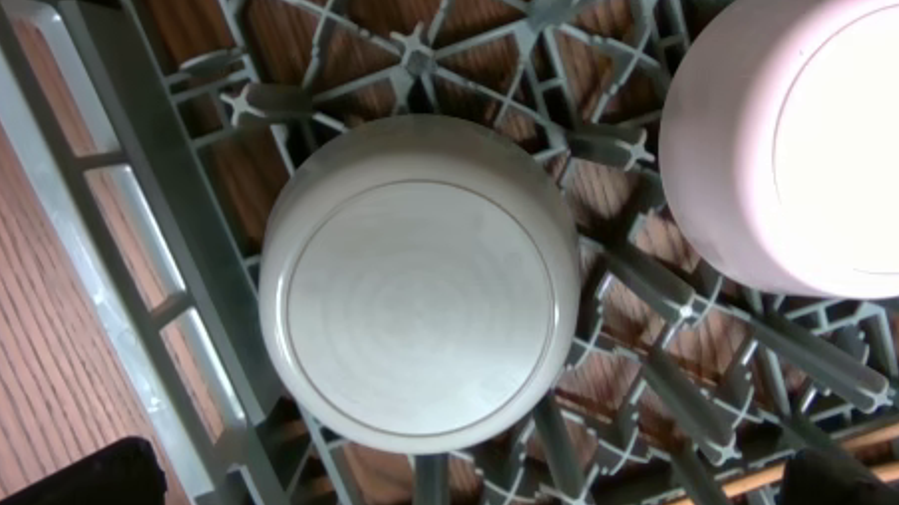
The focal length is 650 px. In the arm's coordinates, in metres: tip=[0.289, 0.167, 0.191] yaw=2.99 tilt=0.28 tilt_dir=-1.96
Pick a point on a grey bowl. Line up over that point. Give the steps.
Grey bowl: at (416, 283)
Spot straight below the gripper: (448, 297)
Error right in the picture: about -0.010 m
Error up in the picture: about 0.005 m
Picture right, in the arm's axes = (cos(yaw), sin(yaw)) = (cos(2.99), sin(2.99)) = (-0.989, 0.151)
Picture up, in the arm's axes = (-sin(yaw), cos(yaw)) = (-0.151, -0.989)
Move = error right * picture right + error up * picture up = -0.010 * (-0.989, 0.151) + 0.005 * (-0.151, -0.989) = (0.009, -0.006) m
Goal = tip + move = (0.289, 0.167) + (0.009, -0.006) = (0.298, 0.161) m
Length of the move = sqrt(0.009^2 + (-0.006)^2) = 0.011 m
Lined up to begin with (within 0.02 m)? 0.011 < 0.02, so yes
